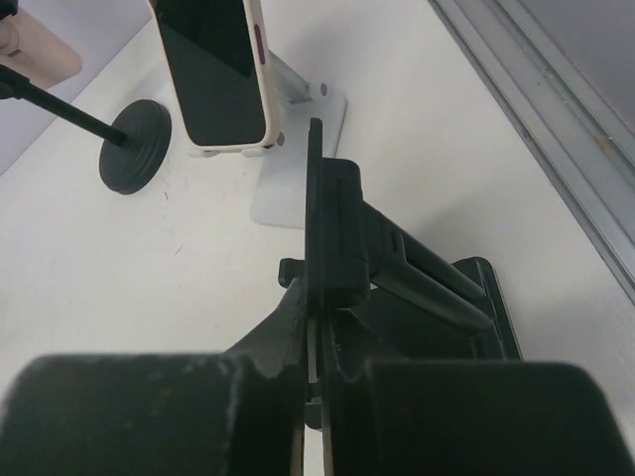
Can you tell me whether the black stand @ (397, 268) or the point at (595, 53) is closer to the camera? The black stand @ (397, 268) is closest.
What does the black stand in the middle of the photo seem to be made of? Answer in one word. Plastic
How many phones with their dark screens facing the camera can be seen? Just one
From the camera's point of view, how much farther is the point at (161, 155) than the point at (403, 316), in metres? 0.190 m.
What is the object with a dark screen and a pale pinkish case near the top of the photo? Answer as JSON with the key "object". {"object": "phone"}
